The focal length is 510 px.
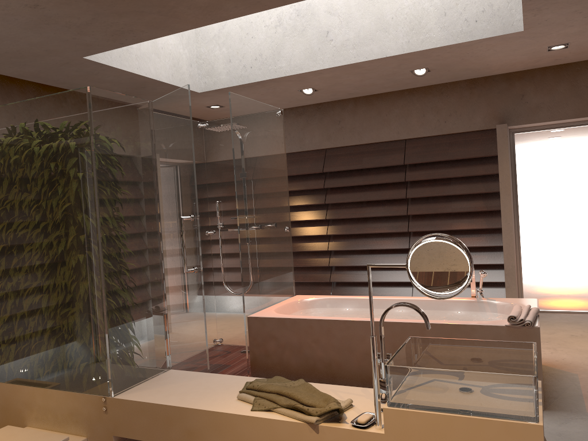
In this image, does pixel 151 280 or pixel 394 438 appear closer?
pixel 394 438

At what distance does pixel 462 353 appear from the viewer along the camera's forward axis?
1.73 meters

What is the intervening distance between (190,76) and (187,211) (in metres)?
1.85

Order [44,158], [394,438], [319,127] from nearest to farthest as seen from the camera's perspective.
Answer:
[394,438] < [44,158] < [319,127]

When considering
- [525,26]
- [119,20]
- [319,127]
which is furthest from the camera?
[319,127]

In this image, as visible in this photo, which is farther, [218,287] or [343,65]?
[218,287]

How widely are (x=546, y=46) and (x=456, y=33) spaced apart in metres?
0.87

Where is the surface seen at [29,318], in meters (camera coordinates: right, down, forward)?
(-1.11, 0.41, 2.15)

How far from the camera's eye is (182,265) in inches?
148

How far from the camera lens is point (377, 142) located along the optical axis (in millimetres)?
5950

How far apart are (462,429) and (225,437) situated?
2.62 feet

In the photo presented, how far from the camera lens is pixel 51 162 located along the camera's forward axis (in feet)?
6.71

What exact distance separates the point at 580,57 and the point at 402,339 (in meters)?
3.22

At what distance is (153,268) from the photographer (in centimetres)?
221

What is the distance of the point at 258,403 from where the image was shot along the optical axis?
5.79 ft

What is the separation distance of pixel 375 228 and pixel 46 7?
406cm

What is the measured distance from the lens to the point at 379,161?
586cm

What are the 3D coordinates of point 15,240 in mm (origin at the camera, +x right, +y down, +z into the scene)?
(-1183, 84, 2161)

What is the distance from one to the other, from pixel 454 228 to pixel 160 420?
4310 millimetres

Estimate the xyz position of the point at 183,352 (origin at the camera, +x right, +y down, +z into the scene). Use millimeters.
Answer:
(-835, 999, 3845)

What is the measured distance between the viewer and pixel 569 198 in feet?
17.5

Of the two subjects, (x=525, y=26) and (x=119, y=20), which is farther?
(x=525, y=26)

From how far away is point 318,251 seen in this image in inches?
248
